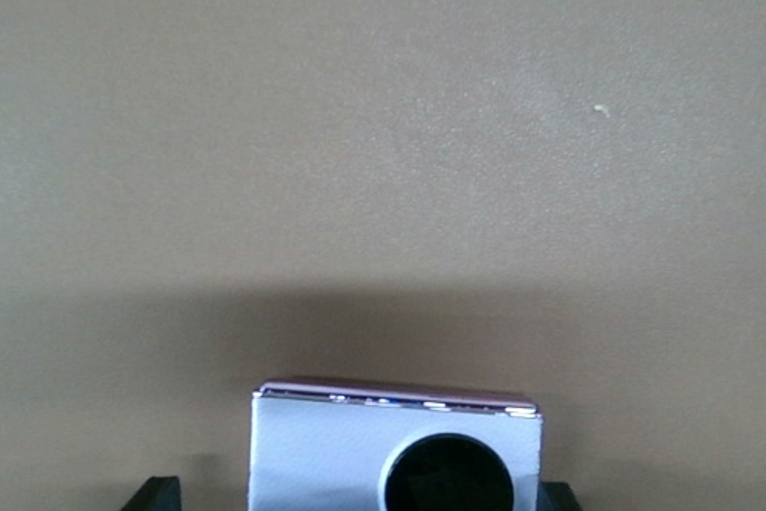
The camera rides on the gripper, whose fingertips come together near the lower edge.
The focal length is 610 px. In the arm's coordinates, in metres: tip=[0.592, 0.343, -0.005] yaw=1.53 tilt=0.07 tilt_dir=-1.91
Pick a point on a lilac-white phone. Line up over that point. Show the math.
Lilac-white phone: pixel (391, 508)
Going straight down, the gripper lands at: (360, 493)
Offset right in the picture ≈ 0.010 m
Offset up in the picture ≈ 0.002 m
Picture right, in the arm's axes = (cos(yaw), sin(yaw)) = (cos(1.53), sin(1.53)) = (0.041, 0.999)
Picture up, in the arm's axes = (-sin(yaw), cos(yaw)) = (-0.999, 0.041)
Move = offset right · picture right + offset up · picture up = 0.010 · (0.041, 0.999) + 0.002 · (-0.999, 0.041) = (-0.002, 0.010) m
Target = tip + move = (0.592, 0.343) + (-0.002, 0.010) = (0.590, 0.353) m
Length of the move = √((-0.002)² + 0.010²) = 0.010 m
Lined up before moving (within 0.02 m)? 0.010 < 0.02, so yes
